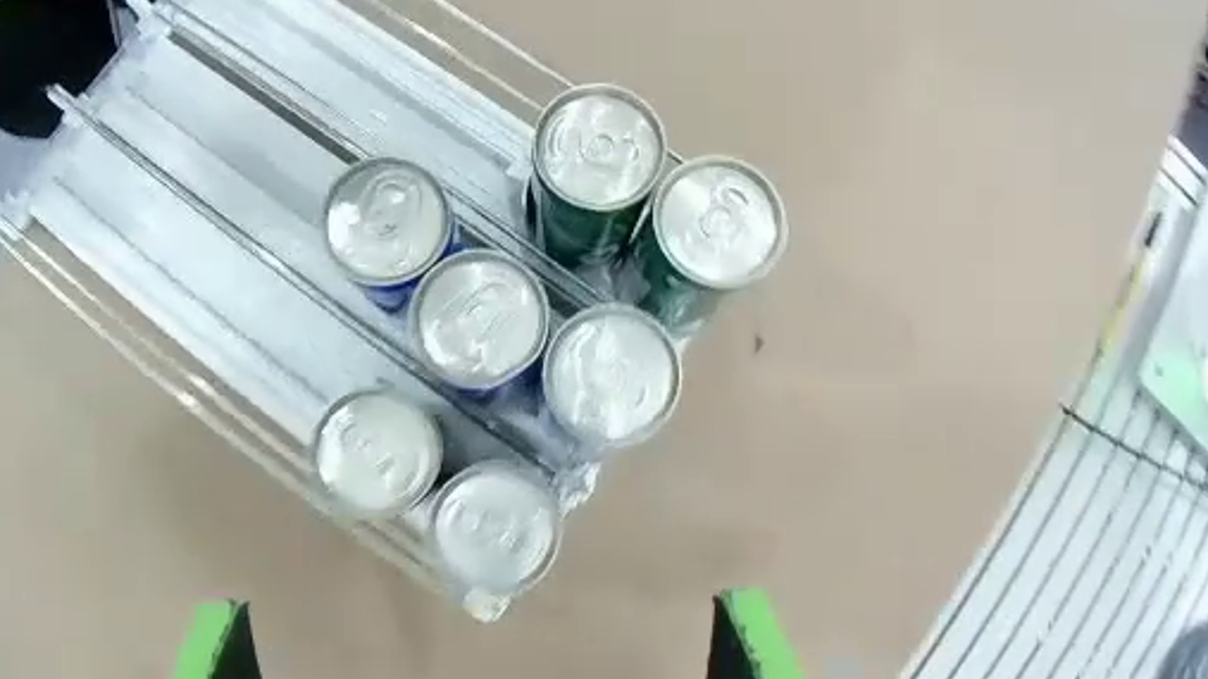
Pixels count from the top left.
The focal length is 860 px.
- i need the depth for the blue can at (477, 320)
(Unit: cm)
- 31.7 cm
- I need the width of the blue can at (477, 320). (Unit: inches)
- 2.0 in
